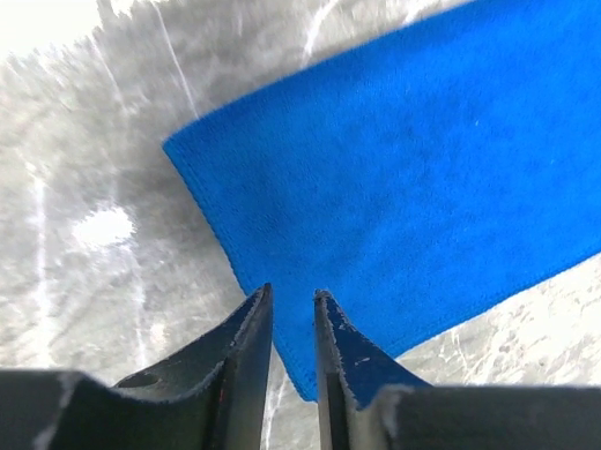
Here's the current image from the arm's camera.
> Does the gap between the lens and the point at x=358, y=30 exceed 3 inches?
yes
> Please report the distance between the lens and the point at x=143, y=324. Use inches. Digits only.
7.6
> Does the point at x=417, y=30 lie beyond 13 inches of the camera?
no
> I'm trying to tell which is farther from the camera, the point at x=127, y=208 or the point at x=363, y=286.
point at x=363, y=286
> depth from camera for the point at x=339, y=261
Use inches. Digits only.
8.0
> Guess how far the point at x=497, y=214 is from the lens. Use inches. Digits only.
8.7
